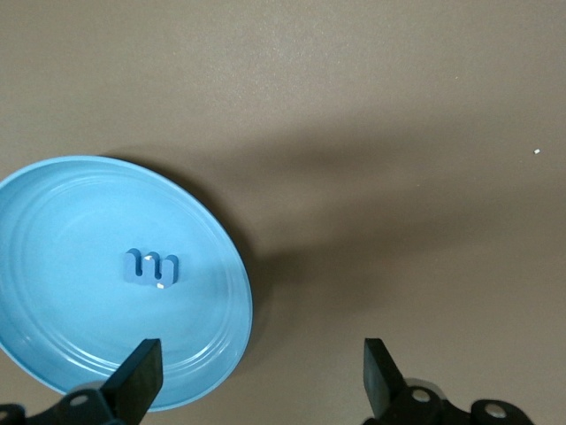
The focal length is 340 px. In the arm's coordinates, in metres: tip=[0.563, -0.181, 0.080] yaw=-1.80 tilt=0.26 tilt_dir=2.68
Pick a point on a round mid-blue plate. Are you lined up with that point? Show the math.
Round mid-blue plate: at (77, 310)
Where the gripper would land: (278, 262)
Gap right in the image ≈ -0.155 m
Gap up in the image ≈ -0.037 m
Image right, in the arm's axes = (cos(yaw), sin(yaw)) = (cos(-1.80), sin(-1.80)) = (-0.227, -0.974)
Image up, in the arm's axes = (-sin(yaw), cos(yaw)) = (0.974, -0.227)
Move = gap right · image right + gap up · image up = -0.155 · (-0.227, -0.974) + (-0.037) · (0.974, -0.227) = (-0.001, 0.159) m
Goal = tip + move = (0.563, -0.181) + (-0.001, 0.159) = (0.562, -0.022) m
Distance to move = √((-0.001)² + 0.159²) = 0.159 m
Lined up (within 0.02 m)? 0.159 ≥ 0.02, so no
